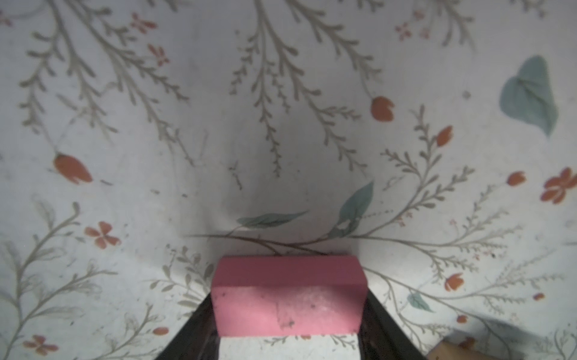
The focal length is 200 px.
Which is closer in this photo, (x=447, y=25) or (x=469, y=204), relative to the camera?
(x=447, y=25)

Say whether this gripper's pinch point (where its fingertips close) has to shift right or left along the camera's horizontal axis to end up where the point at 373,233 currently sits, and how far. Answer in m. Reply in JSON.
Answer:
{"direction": "right", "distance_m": 0.039}

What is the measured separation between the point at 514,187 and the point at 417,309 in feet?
0.241

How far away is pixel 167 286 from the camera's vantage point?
0.305 ft

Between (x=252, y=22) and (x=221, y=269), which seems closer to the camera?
(x=252, y=22)

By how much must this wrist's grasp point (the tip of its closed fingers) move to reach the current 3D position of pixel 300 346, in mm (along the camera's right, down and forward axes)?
(8, 39, 22)

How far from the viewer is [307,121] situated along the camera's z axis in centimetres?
7.2

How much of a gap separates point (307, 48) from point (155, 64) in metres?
0.047

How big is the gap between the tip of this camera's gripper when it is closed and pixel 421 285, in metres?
0.071

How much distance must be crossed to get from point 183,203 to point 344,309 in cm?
7.5

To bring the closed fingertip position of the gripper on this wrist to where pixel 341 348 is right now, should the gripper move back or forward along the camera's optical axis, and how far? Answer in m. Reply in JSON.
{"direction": "forward", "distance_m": 0.025}

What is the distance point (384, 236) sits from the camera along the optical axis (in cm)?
9.2

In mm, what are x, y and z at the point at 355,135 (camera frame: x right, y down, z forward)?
(25, -16, 75)

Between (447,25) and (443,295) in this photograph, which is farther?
(443,295)

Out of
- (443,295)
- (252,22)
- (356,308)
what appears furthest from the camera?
(443,295)

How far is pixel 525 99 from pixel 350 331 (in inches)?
4.22

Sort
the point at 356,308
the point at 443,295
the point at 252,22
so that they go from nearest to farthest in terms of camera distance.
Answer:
the point at 252,22, the point at 356,308, the point at 443,295

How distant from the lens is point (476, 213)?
9.2 cm

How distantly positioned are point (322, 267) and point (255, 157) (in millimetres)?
51

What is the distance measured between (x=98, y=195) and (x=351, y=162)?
0.096 meters

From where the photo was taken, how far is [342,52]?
0.065 meters

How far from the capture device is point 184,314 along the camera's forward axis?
100 millimetres

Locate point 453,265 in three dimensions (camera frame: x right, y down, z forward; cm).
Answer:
(8.3, 4.0, 10.2)

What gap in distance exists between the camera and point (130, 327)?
0.329 feet

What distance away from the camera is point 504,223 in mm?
95

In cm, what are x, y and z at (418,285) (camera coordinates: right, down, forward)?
(6.8, 5.1, 10.6)

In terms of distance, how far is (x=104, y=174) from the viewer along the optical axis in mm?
73
